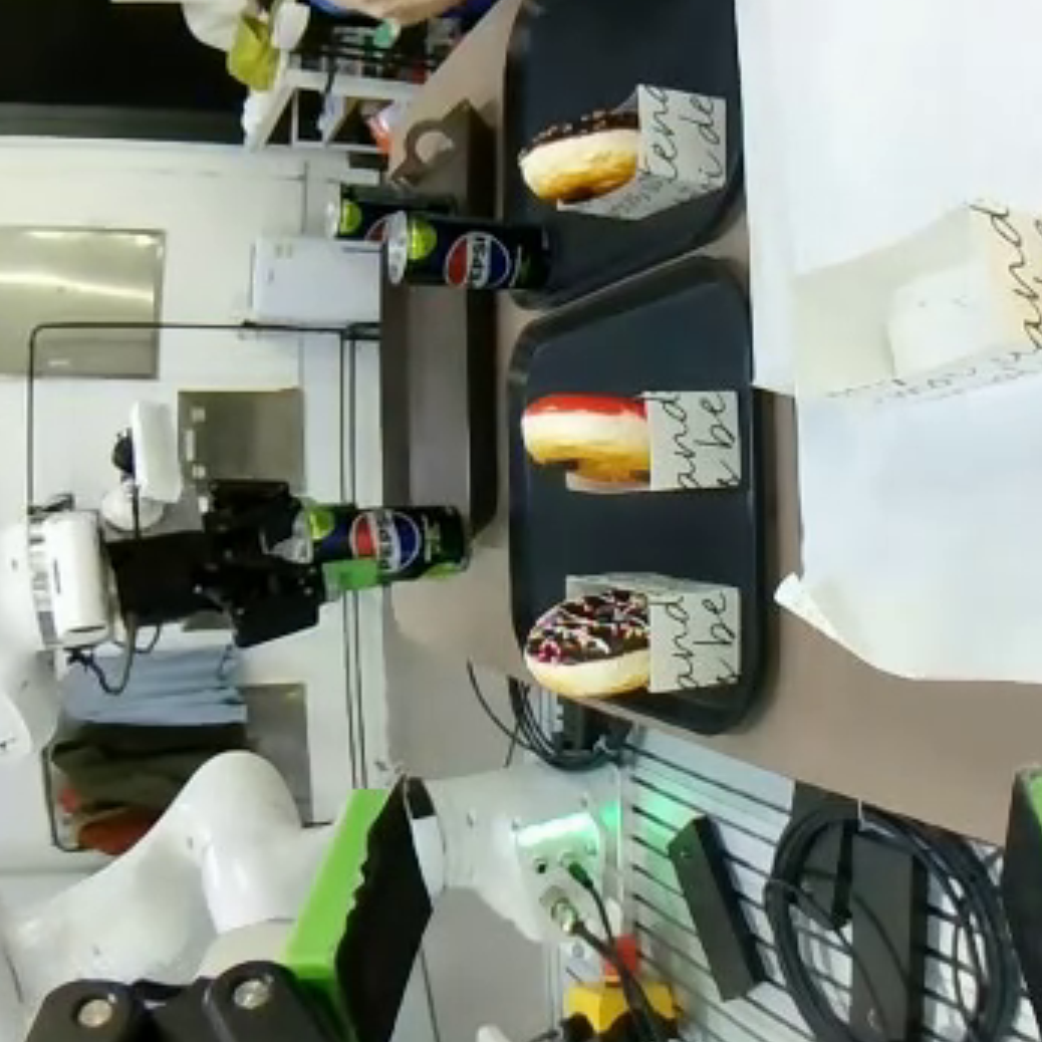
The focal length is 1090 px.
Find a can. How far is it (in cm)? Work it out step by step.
Pixel: (453, 251)
Opposite edges: (383, 246), (545, 257)
Size in the image = √((545 − 383)² + (257 − 246)²) = 162 px
Physical size ≈ 11.8 cm
Distance from the camera = focal length × physical size / size in the image = 1090 × 11.8 / 162 = 79.4 cm
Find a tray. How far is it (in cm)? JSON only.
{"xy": [673, 326], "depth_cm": 63.6}
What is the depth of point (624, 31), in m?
0.680
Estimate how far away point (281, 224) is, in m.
3.850
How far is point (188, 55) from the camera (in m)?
3.611
